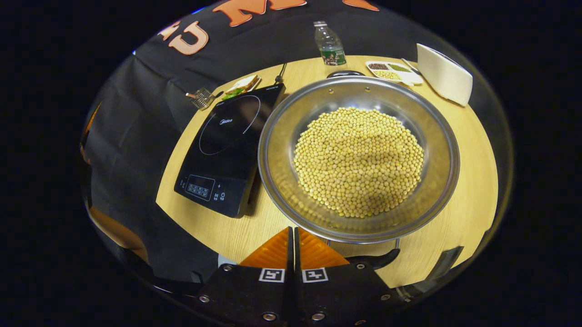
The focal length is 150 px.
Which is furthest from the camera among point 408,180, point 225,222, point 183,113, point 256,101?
point 183,113

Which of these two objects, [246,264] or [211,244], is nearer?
[246,264]

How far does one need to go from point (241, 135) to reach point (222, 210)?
0.154 m

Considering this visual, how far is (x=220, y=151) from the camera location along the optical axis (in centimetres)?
25.4

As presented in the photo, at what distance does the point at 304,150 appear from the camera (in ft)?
0.763

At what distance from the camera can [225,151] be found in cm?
24.8

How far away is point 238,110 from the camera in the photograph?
0.301m

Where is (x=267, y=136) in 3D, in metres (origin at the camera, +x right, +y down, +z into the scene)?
(-0.036, -0.050, 0.209)

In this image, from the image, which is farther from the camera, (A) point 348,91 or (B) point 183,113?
(B) point 183,113

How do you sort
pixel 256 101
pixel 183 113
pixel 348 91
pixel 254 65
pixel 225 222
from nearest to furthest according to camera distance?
pixel 348 91
pixel 225 222
pixel 256 101
pixel 254 65
pixel 183 113

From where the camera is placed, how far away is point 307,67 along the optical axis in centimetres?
41.6

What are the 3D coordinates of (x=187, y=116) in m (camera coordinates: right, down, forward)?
(-0.745, -0.413, 0.784)

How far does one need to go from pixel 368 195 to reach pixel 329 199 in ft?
0.174

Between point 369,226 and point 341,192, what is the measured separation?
65 millimetres

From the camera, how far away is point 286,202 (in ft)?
0.560

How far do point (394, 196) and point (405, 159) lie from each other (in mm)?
65

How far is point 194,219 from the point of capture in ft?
0.894

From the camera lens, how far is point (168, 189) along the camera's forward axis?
37.4 cm

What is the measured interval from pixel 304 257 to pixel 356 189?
0.424 ft

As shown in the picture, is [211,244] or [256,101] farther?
[256,101]

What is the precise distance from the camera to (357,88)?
0.623ft

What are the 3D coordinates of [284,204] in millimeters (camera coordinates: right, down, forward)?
(-9, 51, 168)

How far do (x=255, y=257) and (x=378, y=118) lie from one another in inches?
10.45
